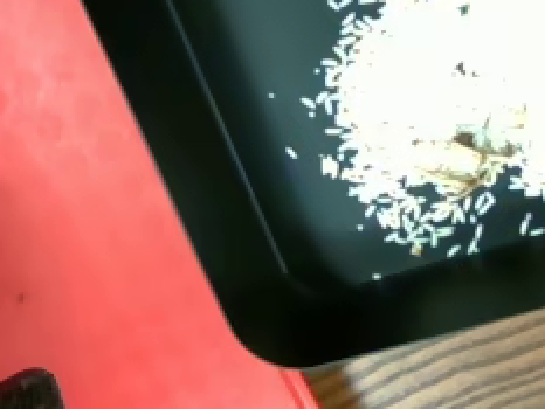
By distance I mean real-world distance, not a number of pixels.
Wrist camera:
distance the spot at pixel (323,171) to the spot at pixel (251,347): 0.07 m
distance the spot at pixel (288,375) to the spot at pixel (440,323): 0.07 m
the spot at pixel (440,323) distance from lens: 0.28 m
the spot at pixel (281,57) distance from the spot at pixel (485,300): 0.12 m
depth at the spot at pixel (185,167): 0.28 m
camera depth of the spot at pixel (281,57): 0.28 m
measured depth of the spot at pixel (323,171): 0.30 m
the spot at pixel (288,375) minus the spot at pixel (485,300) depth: 0.04 m
